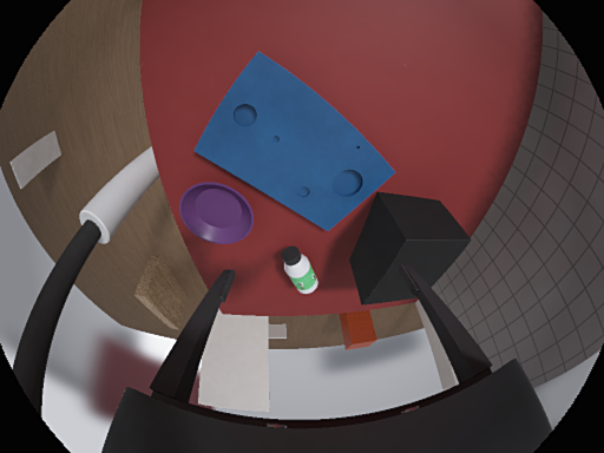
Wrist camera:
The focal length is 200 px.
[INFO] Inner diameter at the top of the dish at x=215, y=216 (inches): 4 inches
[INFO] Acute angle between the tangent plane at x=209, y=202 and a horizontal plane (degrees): 0 deg
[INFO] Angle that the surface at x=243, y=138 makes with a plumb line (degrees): 90 deg
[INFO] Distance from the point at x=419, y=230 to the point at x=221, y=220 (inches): 11 inches
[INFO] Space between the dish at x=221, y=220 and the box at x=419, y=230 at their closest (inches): 7 inches
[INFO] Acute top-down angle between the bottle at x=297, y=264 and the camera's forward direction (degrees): 12 deg
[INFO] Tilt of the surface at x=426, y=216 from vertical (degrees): 0 deg
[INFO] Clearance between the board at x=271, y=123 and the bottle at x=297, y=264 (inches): 2 inches
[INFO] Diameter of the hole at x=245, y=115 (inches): 1 inch
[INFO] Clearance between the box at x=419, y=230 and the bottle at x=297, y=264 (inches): 3 inches
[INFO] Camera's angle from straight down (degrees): 42 deg
